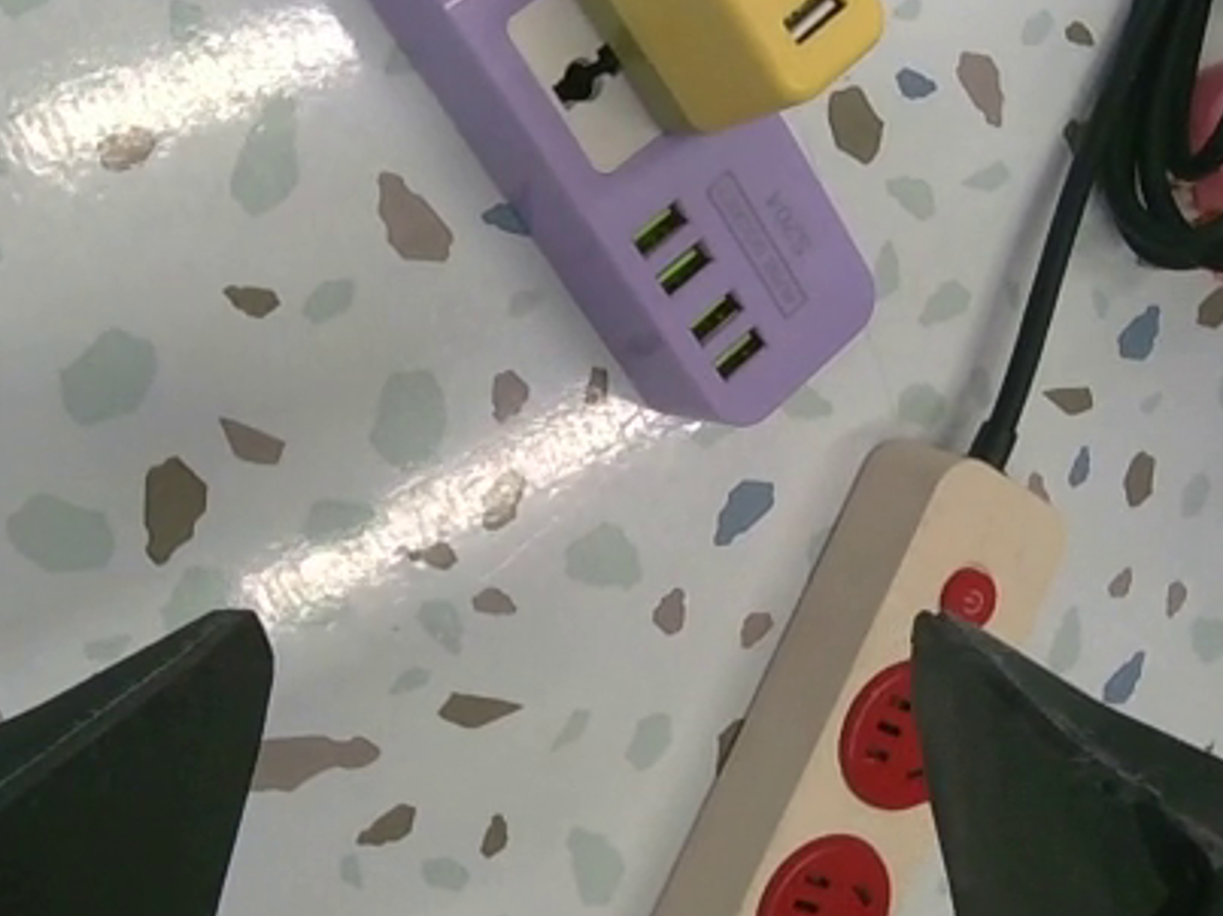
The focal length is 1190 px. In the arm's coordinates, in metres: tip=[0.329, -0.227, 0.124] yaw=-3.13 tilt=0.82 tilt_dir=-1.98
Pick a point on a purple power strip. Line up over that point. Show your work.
Purple power strip: at (572, 125)
Going straight down, the gripper lands at: (392, 499)
Gap right in the image ≈ 0.028 m
Gap up in the image ≈ 0.074 m
Image right, in the arm's axes = (cos(yaw), sin(yaw)) = (cos(-3.13), sin(-3.13)) = (-1.000, -0.012)
Image up, in the arm's axes = (-sin(yaw), cos(yaw)) = (0.012, -1.000)
Move = gap right × image right + gap up × image up = 0.028 × (-1.000, -0.012) + 0.074 × (0.012, -1.000) = (-0.027, -0.074) m
New position = tip + move = (0.329, -0.227) + (-0.027, -0.074) = (0.302, -0.301) m
Distance to move = √((-0.027)² + (-0.074)²) = 0.079 m
Lined up to begin with (within 0.02 m)? 0.079 ≥ 0.02, so no
